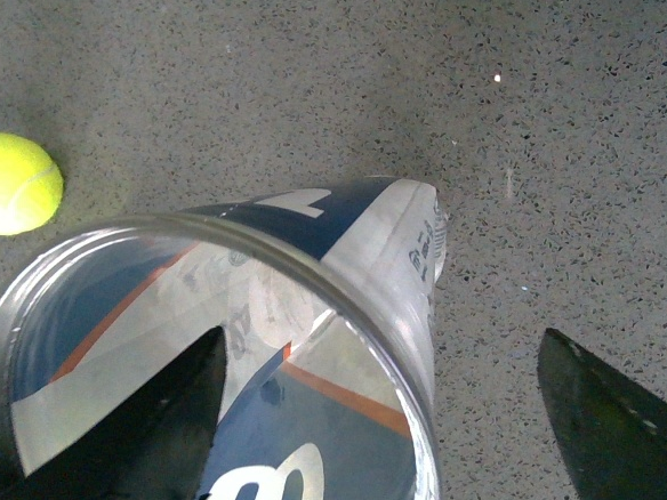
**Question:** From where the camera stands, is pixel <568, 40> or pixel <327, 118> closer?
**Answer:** Pixel <568, 40> is closer to the camera.

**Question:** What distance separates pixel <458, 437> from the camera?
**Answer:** Maybe 27.3 cm.

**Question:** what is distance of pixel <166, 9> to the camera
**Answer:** 29.6 cm or so.

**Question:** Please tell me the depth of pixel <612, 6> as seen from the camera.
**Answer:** Close to 22.2 cm.

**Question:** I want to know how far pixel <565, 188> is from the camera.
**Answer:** 23.8 cm.

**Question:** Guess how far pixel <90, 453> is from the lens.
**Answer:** Roughly 6.4 cm.

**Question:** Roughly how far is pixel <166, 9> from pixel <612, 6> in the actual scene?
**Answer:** I get 26.0 cm.

